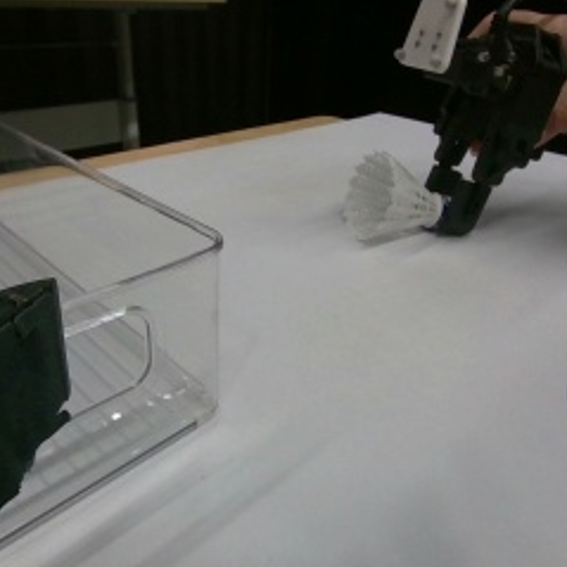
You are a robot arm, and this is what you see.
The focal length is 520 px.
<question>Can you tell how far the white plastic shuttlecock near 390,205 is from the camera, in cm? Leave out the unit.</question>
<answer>35</answer>
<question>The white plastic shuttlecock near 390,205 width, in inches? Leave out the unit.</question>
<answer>2</answer>
